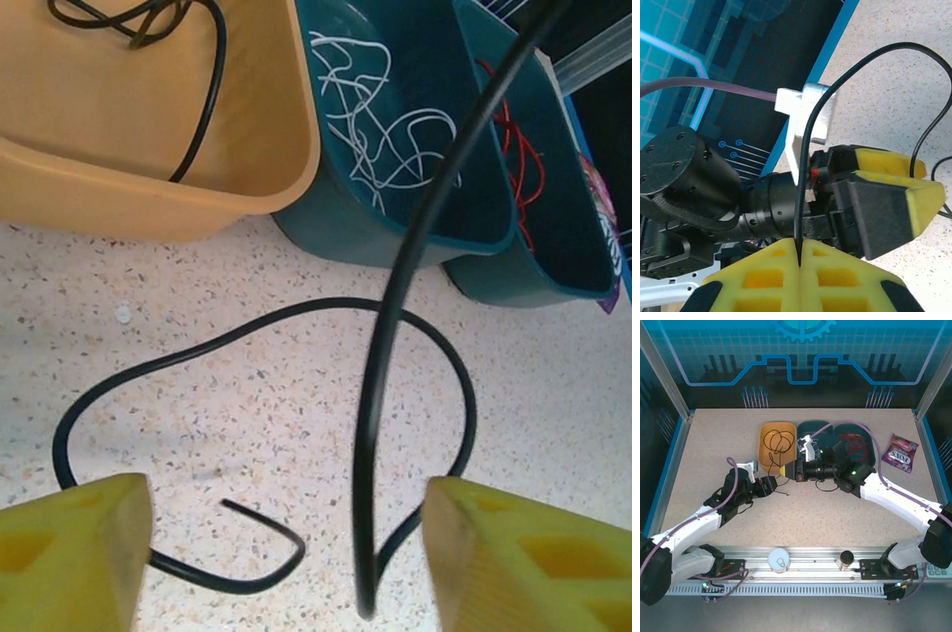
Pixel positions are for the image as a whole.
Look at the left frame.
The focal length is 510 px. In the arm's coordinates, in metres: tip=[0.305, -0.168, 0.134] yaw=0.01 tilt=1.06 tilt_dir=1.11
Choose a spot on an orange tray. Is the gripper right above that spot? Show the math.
Orange tray: at (121, 198)
Spot straight below the gripper: (71, 518)
Error right in the image ≈ -0.019 m, after correcting for the viewing angle (in raw pixels, the point is right of the landing spot)
Error up in the image ≈ 0.096 m
Image right, in the arm's axes = (cos(yaw), sin(yaw)) = (cos(0.01), sin(0.01)) = (1.000, 0.010)
Image up, in the arm's axes = (-sin(yaw), cos(yaw)) = (-0.010, 1.000)
Move = error right × image right + error up × image up = -0.019 × (1.000, 0.010) + 0.096 × (-0.010, 1.000) = (-0.020, 0.096) m
New position = tip + move = (0.305, -0.168) + (-0.020, 0.096) = (0.285, -0.072) m
Length of the move = √((-0.020)² + 0.096²) = 0.098 m
Lined up (within 0.02 m)? 0.098 ≥ 0.02, so no
